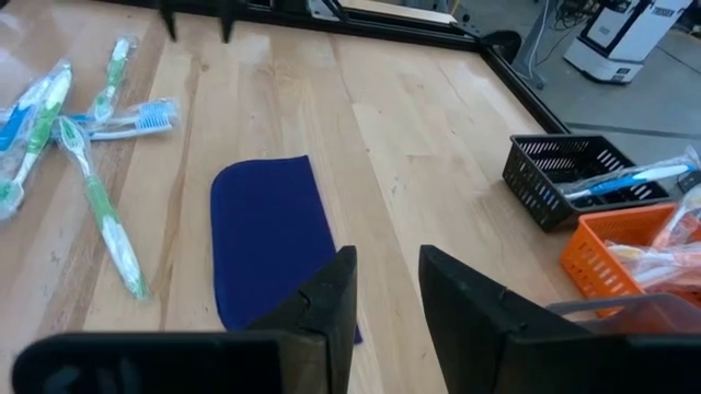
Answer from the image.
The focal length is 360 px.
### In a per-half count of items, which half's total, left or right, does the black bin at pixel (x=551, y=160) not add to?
left

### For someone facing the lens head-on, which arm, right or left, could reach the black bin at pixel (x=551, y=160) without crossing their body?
left

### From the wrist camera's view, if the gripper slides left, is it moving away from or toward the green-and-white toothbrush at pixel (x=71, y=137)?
toward

